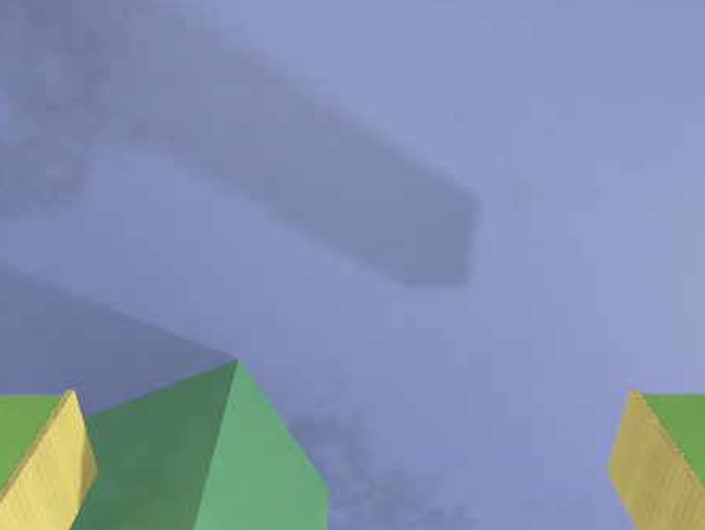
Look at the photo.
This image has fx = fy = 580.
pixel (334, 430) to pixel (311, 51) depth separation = 4.5 centimeters
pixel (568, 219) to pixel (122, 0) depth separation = 2.1 centimeters
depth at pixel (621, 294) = 13.0 centimeters
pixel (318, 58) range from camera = 10.5 centimeters
